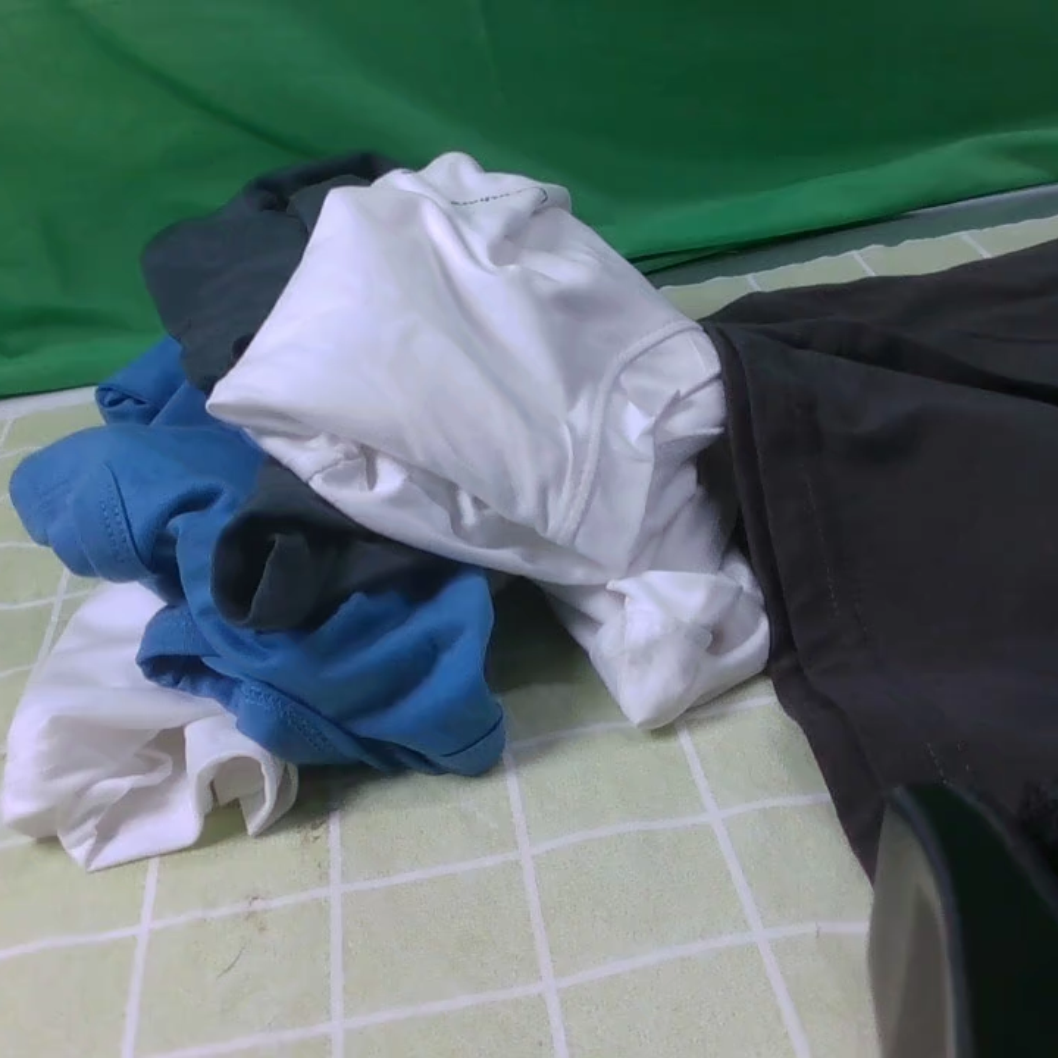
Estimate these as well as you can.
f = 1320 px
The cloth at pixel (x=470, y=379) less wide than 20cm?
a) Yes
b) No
a) Yes
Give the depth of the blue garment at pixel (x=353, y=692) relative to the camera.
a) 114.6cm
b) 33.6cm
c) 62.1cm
b) 33.6cm
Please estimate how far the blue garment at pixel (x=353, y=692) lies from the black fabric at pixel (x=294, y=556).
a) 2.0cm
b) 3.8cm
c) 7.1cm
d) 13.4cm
b) 3.8cm
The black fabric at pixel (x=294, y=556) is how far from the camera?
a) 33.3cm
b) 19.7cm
a) 33.3cm
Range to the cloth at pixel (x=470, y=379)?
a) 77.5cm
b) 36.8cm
b) 36.8cm
